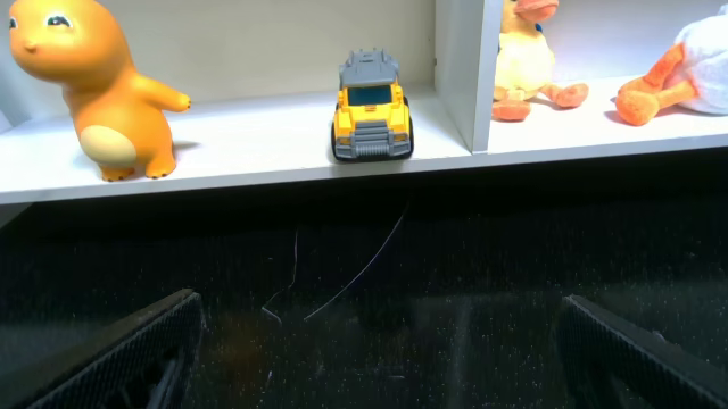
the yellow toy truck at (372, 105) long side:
9.2 centimetres
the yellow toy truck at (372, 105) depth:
29.5 centimetres
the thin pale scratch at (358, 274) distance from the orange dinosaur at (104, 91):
25.0 centimetres
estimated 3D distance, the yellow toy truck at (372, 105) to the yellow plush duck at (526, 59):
16.2 centimetres
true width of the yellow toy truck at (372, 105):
5.8 centimetres
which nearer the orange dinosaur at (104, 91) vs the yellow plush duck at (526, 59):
the orange dinosaur
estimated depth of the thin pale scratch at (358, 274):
33.2 centimetres
